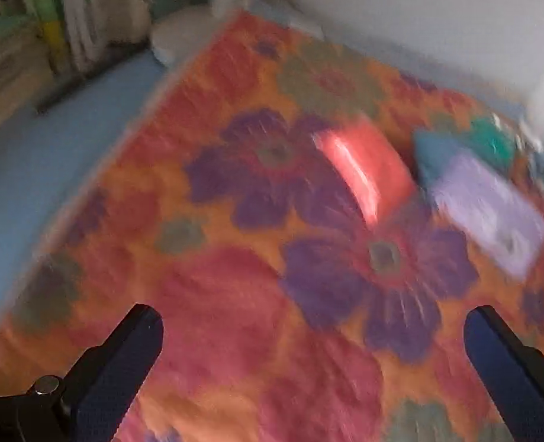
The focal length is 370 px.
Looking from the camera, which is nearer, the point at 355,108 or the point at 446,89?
the point at 355,108

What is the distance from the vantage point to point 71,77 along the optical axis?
281 mm

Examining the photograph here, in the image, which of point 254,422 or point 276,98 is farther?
point 276,98

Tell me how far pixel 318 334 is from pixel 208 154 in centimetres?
13.1

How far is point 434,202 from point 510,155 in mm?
89

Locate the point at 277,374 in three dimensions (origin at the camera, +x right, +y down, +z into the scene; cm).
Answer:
(0.1, 6.9, 15.3)

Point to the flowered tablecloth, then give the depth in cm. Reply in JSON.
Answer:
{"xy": [221, 329], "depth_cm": 16.4}

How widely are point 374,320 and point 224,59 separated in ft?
0.742

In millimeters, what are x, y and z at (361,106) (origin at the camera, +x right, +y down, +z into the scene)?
(72, -93, 279)

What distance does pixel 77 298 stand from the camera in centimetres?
16.2

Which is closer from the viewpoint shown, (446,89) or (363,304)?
(363,304)

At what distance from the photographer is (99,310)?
6.30 inches

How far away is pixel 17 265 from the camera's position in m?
0.168

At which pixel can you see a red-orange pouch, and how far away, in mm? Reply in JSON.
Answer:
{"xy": [363, 169], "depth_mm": 198}

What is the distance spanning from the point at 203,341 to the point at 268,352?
0.098 feet

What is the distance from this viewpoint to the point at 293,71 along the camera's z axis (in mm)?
291

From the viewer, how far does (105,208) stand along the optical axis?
19.5cm

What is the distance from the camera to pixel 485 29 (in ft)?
1.030

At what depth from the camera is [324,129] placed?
256 mm
